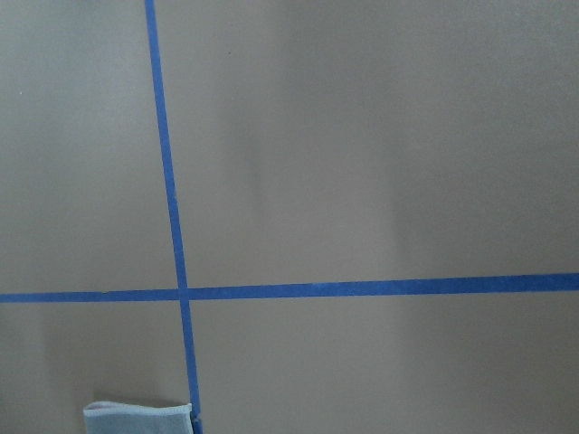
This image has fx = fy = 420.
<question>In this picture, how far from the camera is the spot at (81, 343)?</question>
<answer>approx. 41.4 cm</answer>
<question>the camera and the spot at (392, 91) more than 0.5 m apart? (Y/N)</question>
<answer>N</answer>
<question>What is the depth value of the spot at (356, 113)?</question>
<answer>approx. 28.7 cm</answer>
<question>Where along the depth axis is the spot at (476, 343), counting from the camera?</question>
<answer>approx. 25.8 cm</answer>
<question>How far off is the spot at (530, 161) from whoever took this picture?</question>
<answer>approx. 24.3 cm</answer>
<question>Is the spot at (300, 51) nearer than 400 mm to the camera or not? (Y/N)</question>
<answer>Y</answer>
